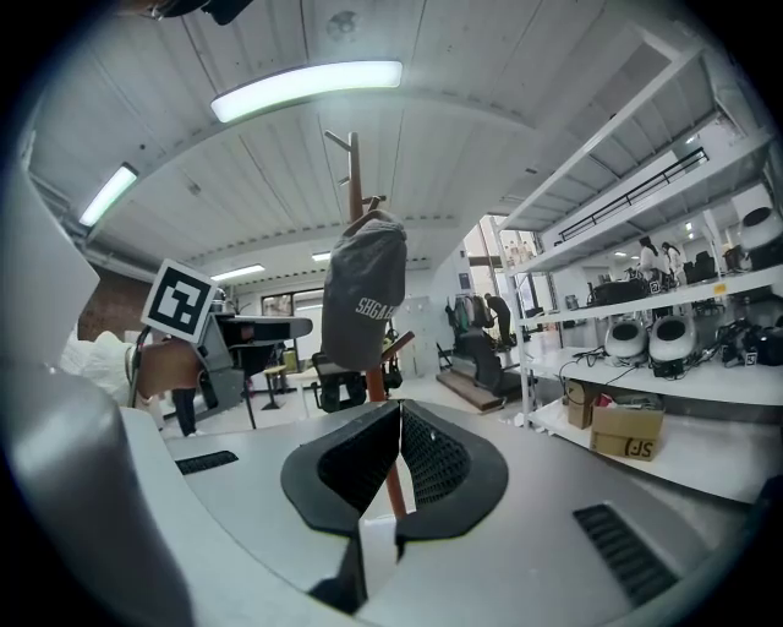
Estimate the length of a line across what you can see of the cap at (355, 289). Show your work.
True size ≈ 12.0 cm
Opposite edges: (324, 286), (404, 294)
Apparent size = √((404 − 324)² + (294 − 286)²) = 80 px
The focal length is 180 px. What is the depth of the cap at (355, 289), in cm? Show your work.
Distance from the camera = focal length × true size / apparent size = 180 × 12.0 / 80 = 27.0 cm
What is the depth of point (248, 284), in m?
4.040
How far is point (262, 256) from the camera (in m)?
2.929
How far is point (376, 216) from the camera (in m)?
0.284
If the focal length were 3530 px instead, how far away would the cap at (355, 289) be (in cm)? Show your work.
Distance from the camera = focal length × true size / apparent size = 3530 × 12.0 / 80 = 529.5 cm
